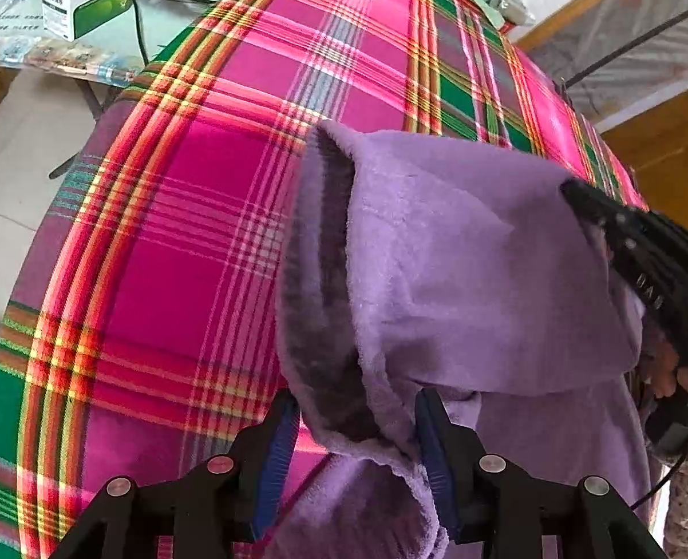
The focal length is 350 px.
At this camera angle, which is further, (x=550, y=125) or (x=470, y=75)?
(x=550, y=125)

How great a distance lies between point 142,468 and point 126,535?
0.068 meters

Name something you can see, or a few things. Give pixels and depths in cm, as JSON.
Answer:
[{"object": "purple fleece garment", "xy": [466, 279], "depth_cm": 17.4}]

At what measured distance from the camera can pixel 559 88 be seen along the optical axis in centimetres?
40.9

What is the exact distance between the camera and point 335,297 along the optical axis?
145mm

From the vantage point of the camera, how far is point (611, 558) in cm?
3.6

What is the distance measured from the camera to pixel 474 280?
6.91 inches

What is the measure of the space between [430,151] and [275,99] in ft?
0.283

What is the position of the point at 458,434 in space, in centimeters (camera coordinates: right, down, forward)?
(3.1, 4.2, 8.6)

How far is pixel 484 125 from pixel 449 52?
8.9 centimetres

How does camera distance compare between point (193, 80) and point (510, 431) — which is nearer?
point (193, 80)

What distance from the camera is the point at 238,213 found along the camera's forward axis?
14.7cm

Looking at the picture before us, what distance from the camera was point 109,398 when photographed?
0.106 meters

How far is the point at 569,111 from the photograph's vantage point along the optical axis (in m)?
0.397

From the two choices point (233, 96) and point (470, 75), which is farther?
point (470, 75)

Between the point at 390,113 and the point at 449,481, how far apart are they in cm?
20.4

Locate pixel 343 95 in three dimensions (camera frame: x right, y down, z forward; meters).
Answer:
(-0.001, -0.111, 0.192)

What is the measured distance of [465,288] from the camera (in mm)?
172
